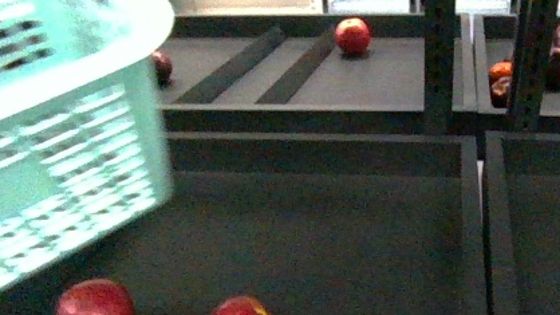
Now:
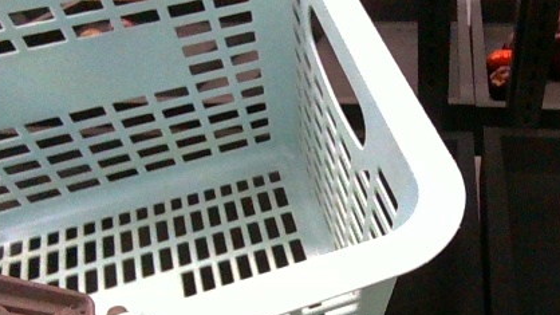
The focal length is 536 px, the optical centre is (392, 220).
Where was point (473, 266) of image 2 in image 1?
[476, 255]
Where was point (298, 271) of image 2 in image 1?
moved
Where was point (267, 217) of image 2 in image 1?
moved
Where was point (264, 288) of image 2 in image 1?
moved
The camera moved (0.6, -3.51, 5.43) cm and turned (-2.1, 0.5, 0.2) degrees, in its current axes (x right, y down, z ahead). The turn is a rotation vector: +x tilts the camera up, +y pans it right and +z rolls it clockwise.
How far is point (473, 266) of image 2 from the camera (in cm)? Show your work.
Same point in image 1: (476, 255)
Lens distortion: small
Without the rotation = (476, 255) rotated by (2.1, -0.5, -0.2) degrees = (471, 235)
Disparity in y = 235 - 266 = -31 px
Pixels from centre = 235 - 220 = 15 px
Depth = (focal length · move down - pixels from centre · move ahead) / disparity = (536 · (-3.51) - 15 · 5.43) / (-31) = (-1881.36 - 81.45) / (-31) = -1962.81 / (-31) = 63.3 cm
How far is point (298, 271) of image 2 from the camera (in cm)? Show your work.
Same point in image 1: it moved, so can't triangulate
Depth by eye ≈ 18.3 cm
